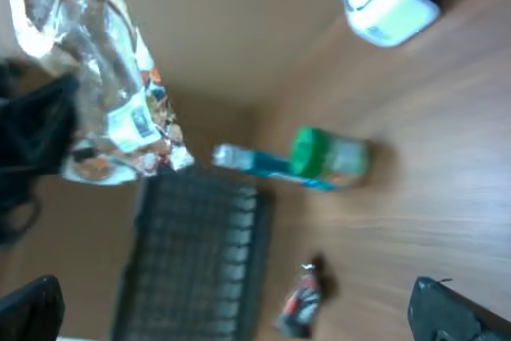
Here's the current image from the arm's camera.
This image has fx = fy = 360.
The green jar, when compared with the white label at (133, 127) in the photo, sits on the right.
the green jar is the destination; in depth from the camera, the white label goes farther
